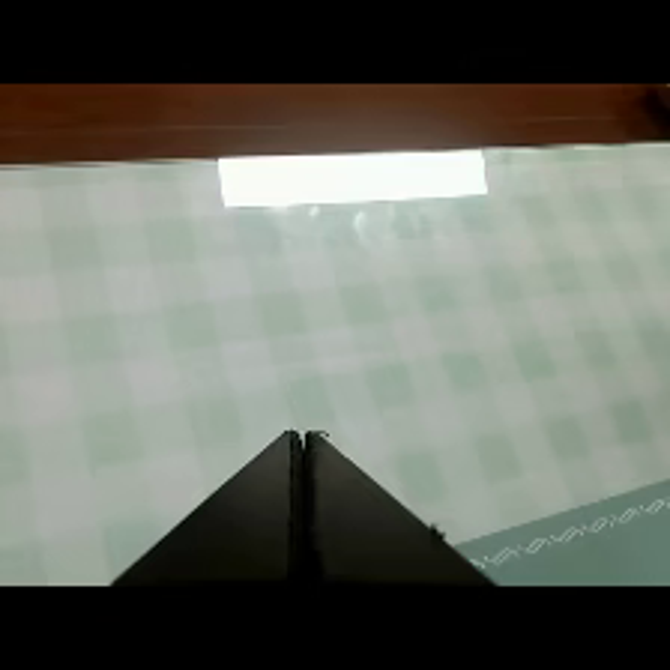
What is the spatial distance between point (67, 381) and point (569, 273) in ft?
1.606

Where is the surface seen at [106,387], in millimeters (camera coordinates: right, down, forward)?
(-149, 29, 519)

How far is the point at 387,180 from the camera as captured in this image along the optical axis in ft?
2.260

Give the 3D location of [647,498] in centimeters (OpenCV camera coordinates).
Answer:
(30.1, 13.6, 64.5)

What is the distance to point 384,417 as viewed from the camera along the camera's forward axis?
0.586m

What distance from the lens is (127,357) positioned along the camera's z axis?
0.533 m

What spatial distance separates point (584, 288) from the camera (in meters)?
0.718

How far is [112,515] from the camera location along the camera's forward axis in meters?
0.487

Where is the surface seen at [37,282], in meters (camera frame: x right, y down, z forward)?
(-0.204, -0.048, 0.533)

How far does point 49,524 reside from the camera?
47.2 centimetres

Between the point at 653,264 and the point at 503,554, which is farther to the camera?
the point at 653,264

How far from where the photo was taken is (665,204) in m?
0.812

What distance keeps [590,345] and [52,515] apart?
0.503 meters

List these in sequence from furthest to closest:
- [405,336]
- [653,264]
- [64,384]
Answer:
[653,264], [405,336], [64,384]

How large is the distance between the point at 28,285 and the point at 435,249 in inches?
14.09

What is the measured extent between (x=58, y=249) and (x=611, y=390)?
0.508m

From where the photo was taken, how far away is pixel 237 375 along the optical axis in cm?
55.8

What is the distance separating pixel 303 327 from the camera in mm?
594

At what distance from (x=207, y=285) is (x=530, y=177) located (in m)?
0.384

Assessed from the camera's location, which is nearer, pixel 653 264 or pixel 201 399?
pixel 201 399

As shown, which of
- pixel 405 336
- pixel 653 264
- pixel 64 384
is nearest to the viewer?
pixel 64 384

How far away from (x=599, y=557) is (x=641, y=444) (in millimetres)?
125
